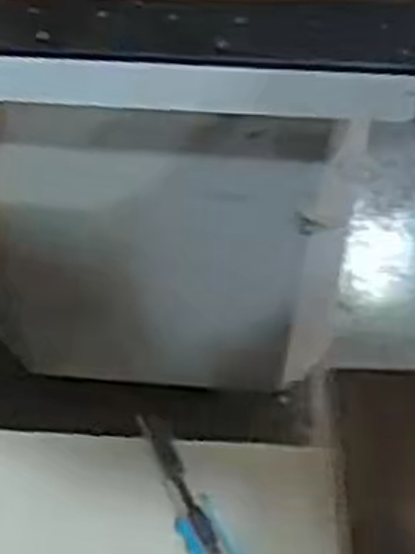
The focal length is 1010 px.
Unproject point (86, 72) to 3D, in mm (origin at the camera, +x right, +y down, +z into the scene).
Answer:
(-127, -215, 1043)

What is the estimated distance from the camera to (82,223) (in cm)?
148.0

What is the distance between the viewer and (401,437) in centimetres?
85.5

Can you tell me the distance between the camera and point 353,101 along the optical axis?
1.072 metres

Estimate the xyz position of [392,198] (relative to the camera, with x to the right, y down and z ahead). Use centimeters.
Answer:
(38.4, -16.5, 213.3)

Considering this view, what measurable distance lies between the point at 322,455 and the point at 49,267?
79.7 centimetres

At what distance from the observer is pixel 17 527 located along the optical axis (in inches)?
30.50

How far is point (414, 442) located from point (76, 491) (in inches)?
10.90

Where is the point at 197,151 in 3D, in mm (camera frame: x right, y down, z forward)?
(-14, -169, 1353)

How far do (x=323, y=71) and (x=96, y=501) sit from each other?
1.616ft

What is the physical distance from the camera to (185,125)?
1312 mm

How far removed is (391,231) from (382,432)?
1.277m

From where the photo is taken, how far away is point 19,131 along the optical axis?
1304mm

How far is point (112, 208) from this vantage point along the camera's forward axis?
1457 mm

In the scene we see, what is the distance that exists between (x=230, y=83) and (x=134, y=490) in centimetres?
44.5

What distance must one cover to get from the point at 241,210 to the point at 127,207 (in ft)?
0.543

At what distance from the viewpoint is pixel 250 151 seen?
1353 millimetres

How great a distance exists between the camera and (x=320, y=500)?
81.8cm

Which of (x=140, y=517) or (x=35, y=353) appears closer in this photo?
(x=140, y=517)
